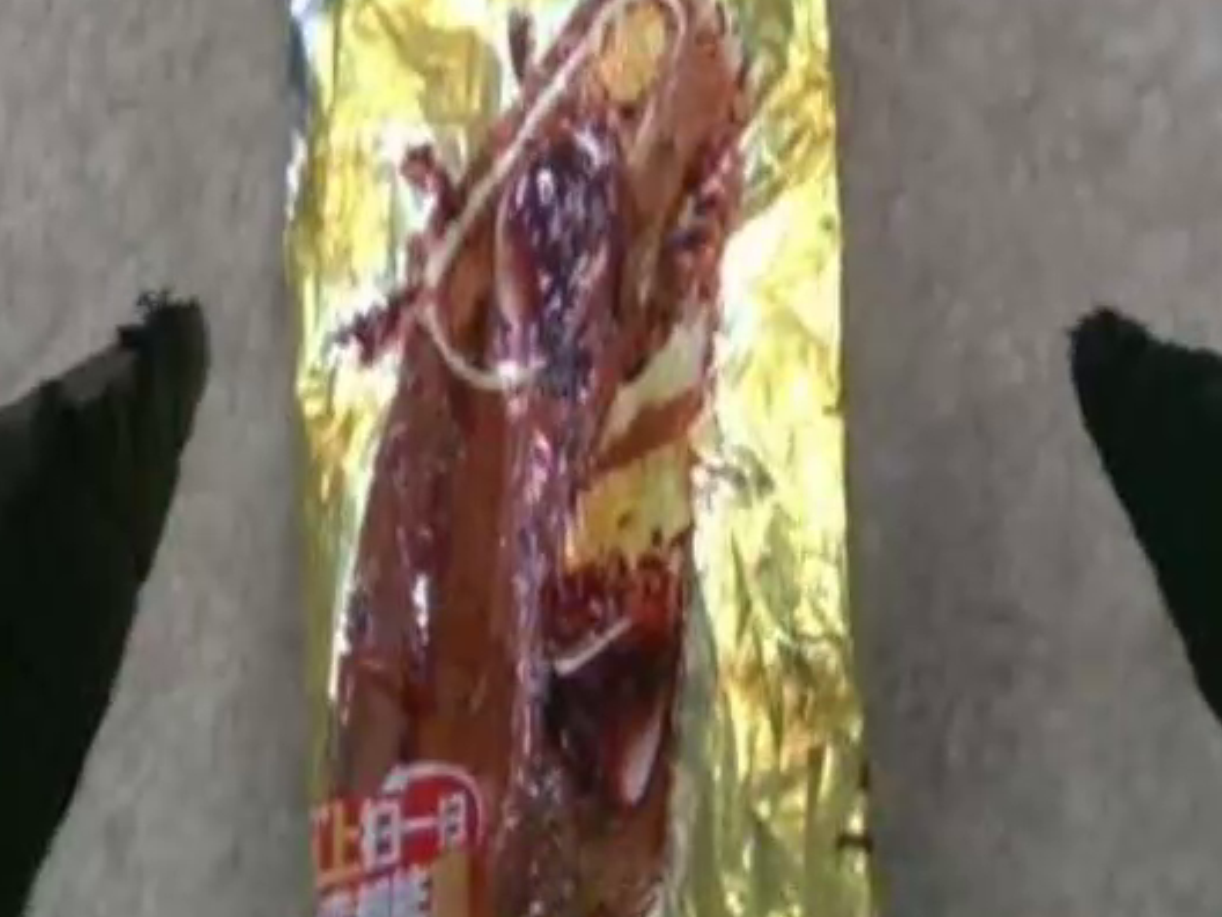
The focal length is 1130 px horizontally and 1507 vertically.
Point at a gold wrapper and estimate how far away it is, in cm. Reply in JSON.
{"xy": [570, 253], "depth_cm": 13.2}
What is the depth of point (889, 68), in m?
0.15
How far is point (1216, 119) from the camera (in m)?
0.15
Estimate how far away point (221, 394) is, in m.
0.15
